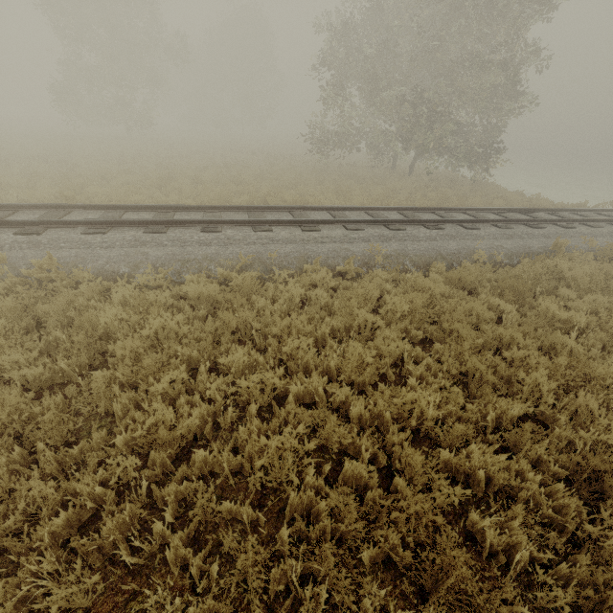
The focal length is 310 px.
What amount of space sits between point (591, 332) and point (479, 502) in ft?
15.0

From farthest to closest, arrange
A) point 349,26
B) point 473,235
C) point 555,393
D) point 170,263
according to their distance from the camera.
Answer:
point 349,26 > point 473,235 > point 170,263 > point 555,393

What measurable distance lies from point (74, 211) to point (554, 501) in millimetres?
12113

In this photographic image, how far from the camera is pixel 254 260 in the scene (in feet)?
24.1

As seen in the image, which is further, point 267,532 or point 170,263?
point 170,263

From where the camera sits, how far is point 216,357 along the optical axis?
15.7ft

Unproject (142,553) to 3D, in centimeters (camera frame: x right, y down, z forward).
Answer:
(-150, 226, 281)

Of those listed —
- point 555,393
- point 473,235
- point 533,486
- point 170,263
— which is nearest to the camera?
point 533,486

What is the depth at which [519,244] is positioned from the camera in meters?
9.62

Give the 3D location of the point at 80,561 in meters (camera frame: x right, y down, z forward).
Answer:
(-1.84, 2.09, 2.50)

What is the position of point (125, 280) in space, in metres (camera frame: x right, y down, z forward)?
(-3.82, -0.56, 6.48)

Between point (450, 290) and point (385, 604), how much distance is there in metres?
5.95

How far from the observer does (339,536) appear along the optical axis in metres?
3.02

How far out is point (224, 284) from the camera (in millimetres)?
6898

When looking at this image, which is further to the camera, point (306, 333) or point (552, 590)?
point (306, 333)

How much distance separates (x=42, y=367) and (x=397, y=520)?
187 inches

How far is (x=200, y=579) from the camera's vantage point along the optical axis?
2.67 m

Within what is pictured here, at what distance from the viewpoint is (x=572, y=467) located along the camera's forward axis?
3648mm

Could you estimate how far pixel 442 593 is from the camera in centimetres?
239

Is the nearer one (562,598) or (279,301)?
(562,598)

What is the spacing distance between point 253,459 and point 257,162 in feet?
79.5

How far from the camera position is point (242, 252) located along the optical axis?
24.9 feet

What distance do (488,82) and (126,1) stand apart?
99.2 ft
